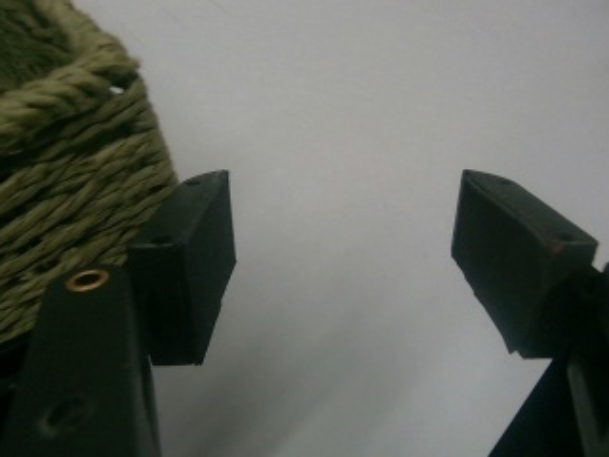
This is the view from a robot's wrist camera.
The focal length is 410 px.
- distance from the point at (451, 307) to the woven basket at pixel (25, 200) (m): 0.160
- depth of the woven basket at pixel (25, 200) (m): 0.081
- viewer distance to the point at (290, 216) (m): 0.196
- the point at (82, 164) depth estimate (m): 0.083
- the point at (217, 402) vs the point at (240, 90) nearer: point at (217, 402)
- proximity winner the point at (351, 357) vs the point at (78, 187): point at (78, 187)
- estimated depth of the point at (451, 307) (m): 0.180
